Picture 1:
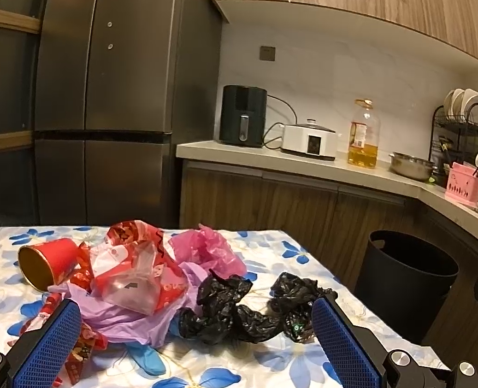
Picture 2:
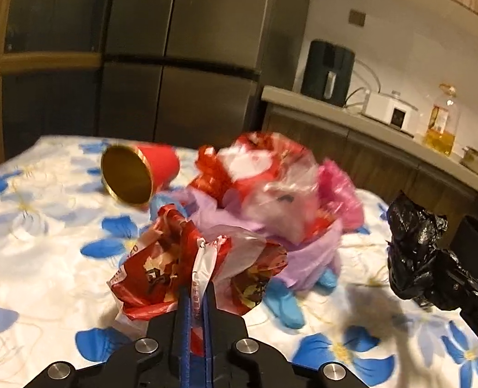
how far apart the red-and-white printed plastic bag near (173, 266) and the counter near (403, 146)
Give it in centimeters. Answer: 98.1 centimetres
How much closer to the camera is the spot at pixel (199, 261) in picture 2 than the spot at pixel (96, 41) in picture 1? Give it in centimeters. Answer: 77.9 centimetres
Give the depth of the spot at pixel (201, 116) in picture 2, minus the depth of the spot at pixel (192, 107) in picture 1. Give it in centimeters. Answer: -19.3 centimetres
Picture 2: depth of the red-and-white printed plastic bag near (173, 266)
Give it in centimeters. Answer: 13.1 centimetres
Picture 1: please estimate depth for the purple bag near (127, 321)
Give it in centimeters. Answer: 25.4 centimetres
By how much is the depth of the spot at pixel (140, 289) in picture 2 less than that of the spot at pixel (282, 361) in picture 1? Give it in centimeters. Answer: 15.2 centimetres
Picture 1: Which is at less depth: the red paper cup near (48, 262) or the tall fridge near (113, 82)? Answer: the red paper cup
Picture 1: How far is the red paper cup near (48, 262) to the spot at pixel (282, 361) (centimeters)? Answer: 32.3 centimetres
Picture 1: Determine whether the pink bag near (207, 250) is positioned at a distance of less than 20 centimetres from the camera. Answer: no
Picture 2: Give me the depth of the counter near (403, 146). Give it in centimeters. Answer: 86.1 centimetres
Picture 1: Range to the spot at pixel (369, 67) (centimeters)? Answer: 137.5 centimetres
